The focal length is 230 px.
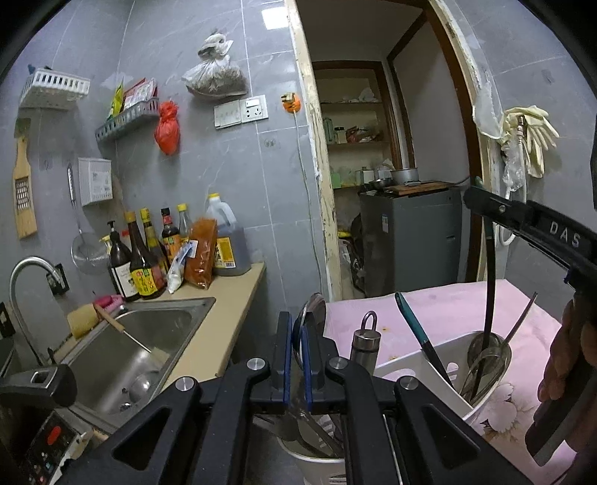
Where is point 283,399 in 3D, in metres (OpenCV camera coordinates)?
(-0.004, 0.047, 0.068)

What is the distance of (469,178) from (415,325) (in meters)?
1.26

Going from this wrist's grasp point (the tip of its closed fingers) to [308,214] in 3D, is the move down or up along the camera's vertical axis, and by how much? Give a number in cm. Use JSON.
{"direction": "up", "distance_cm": 17.9}

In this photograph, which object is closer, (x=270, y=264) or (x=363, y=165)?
(x=270, y=264)

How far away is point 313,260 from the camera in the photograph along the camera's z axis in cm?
76.7

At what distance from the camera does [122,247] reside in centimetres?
56.7

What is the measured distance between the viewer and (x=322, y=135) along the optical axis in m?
0.66

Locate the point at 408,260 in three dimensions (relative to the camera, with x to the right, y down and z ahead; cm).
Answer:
(60.6, 0.0, 112.8)

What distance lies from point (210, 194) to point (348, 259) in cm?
120.0

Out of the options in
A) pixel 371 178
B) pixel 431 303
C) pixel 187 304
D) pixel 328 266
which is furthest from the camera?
pixel 371 178

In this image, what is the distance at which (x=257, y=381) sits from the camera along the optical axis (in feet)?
0.24

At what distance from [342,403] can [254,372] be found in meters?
0.03

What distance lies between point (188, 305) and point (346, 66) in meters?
2.18

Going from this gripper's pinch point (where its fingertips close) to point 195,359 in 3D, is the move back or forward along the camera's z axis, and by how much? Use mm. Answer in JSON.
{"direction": "forward", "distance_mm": 211}

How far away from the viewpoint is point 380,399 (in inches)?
2.52

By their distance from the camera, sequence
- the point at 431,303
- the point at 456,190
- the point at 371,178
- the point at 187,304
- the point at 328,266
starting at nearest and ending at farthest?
the point at 431,303
the point at 187,304
the point at 328,266
the point at 456,190
the point at 371,178

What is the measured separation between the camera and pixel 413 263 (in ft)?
3.73

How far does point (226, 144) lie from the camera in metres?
0.64

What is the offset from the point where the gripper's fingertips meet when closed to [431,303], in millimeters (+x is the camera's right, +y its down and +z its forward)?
(265, 49, 255)

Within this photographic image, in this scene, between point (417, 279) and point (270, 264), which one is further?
point (417, 279)

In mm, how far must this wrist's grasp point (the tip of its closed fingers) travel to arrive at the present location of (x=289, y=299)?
691

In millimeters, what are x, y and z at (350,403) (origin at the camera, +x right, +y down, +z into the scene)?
(17, 44, 60)

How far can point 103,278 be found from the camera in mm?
569

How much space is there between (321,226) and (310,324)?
2.105 feet

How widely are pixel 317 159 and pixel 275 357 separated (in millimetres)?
681

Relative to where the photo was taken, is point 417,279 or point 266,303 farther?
point 417,279

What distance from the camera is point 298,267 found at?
0.77 meters
